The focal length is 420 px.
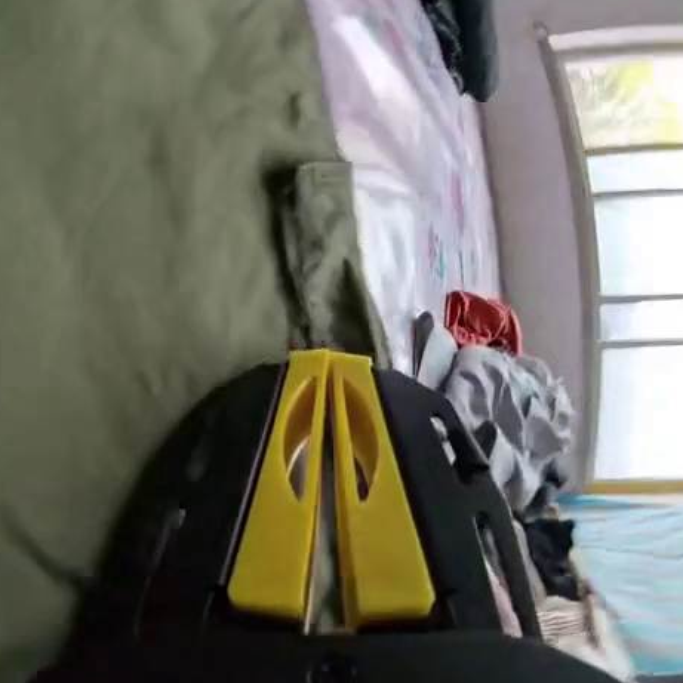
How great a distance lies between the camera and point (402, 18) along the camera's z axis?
1.892 ft

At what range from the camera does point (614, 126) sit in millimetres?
1870

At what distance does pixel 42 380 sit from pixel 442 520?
0.092 meters

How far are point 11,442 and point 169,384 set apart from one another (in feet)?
0.177

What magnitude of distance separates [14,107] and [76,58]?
3.0 cm

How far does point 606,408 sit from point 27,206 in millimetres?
2500

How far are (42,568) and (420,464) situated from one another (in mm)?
91

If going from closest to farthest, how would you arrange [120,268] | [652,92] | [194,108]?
1. [120,268]
2. [194,108]
3. [652,92]

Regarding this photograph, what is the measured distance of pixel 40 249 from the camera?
0.271 feet

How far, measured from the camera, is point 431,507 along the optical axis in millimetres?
73

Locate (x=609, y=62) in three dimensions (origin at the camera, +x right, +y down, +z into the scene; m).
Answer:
(1.546, -1.577, 1.794)

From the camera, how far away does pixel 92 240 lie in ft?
0.320

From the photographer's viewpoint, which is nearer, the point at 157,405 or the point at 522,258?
the point at 157,405

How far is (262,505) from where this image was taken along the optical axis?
0.072 m

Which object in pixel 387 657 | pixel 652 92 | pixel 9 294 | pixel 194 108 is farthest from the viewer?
pixel 652 92

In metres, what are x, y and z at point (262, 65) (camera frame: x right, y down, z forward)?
(-0.037, -0.136, 0.179)

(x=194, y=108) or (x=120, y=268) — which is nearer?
(x=120, y=268)

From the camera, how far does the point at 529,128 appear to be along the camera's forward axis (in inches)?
74.50

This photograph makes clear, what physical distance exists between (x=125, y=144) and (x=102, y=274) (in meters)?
0.042

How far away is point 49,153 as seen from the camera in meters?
0.085

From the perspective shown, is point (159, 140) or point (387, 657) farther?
point (159, 140)

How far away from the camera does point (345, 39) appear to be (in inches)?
13.20

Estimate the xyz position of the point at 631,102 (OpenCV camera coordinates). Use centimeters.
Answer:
(164.6, -133.3, 180.6)
